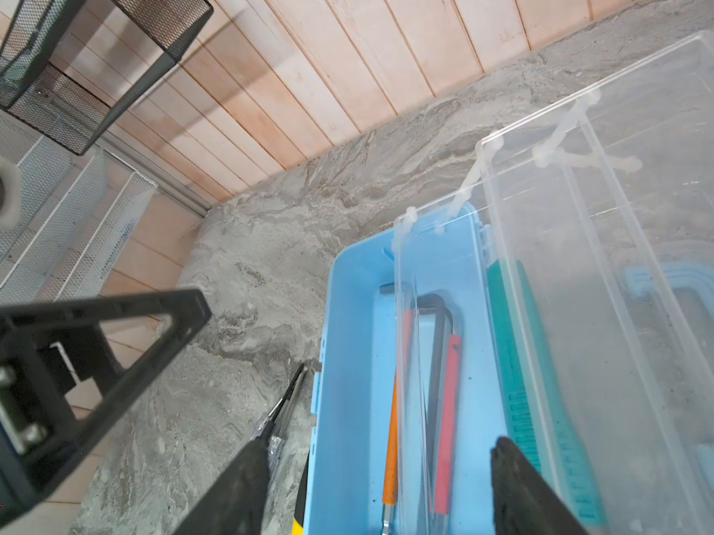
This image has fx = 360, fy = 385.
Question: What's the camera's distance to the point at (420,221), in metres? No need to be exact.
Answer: 0.30 m

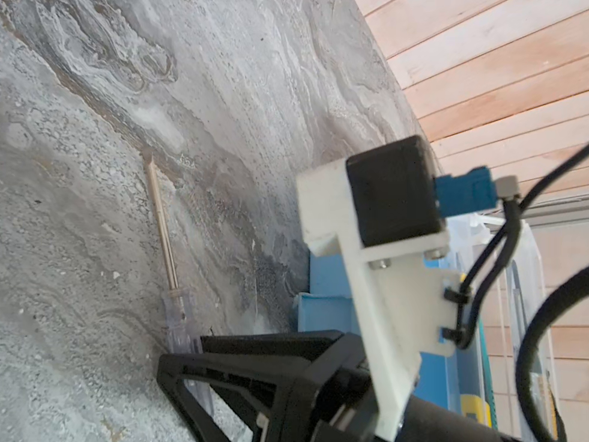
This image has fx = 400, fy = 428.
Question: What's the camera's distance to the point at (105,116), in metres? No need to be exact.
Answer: 0.19 m

